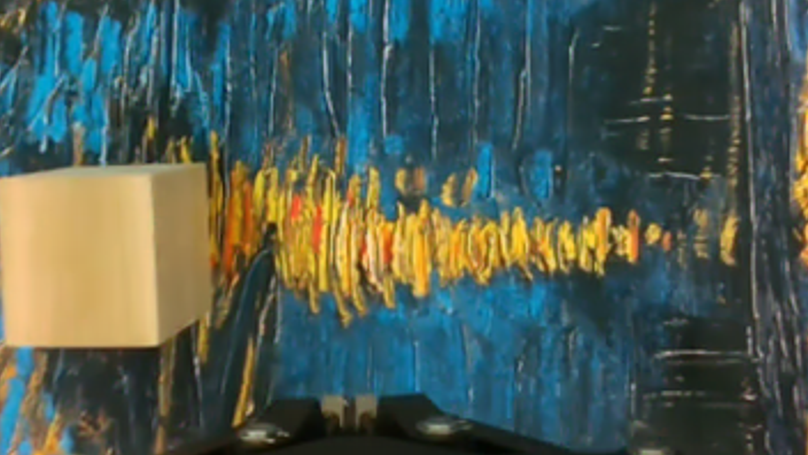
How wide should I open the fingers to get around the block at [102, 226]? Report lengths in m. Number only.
0.079
